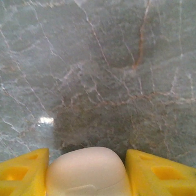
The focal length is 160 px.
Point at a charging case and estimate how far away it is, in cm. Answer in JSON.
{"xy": [87, 173], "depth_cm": 7.6}
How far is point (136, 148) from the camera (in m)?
0.090
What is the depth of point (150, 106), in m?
0.080
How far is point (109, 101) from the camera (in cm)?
8.3
